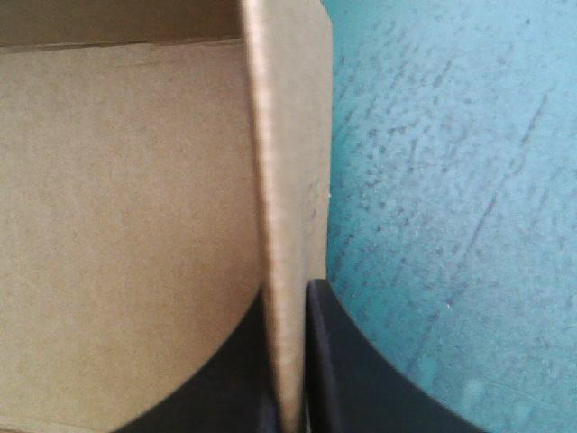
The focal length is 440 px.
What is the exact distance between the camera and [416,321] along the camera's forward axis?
0.686 ft

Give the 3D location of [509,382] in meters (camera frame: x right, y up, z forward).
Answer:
(0.099, -0.083, 0.199)

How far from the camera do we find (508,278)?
0.670 feet

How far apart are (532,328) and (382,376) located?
6.25 inches

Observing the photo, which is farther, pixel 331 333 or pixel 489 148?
pixel 489 148

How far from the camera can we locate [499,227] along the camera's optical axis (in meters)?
0.207

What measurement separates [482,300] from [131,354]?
0.157m

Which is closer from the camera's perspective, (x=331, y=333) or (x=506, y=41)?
(x=331, y=333)

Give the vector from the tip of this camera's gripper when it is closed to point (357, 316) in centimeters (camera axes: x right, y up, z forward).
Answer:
(3.2, -2.6, 9.3)

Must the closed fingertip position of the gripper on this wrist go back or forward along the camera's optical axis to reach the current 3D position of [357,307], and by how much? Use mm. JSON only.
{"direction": "forward", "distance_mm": 93}

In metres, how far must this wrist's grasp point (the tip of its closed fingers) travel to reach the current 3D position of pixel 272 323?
0.033

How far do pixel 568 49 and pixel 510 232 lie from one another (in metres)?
0.091

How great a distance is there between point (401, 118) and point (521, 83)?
5.7 centimetres

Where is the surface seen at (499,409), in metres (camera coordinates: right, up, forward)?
(0.094, -0.095, 0.199)

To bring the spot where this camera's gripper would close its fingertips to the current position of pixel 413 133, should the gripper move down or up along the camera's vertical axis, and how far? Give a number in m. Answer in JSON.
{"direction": "up", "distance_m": 0.062}

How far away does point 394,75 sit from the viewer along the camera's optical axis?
22.5cm

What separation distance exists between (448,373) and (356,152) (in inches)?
4.36

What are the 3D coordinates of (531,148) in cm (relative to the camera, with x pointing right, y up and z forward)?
(11.3, 2.2, 20.9)

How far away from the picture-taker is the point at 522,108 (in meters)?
0.212

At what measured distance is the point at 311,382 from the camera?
0.088 metres

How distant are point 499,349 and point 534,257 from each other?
44 mm

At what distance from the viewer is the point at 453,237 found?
0.210 metres

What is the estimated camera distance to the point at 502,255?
0.675 ft

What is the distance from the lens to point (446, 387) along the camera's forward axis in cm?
20.4
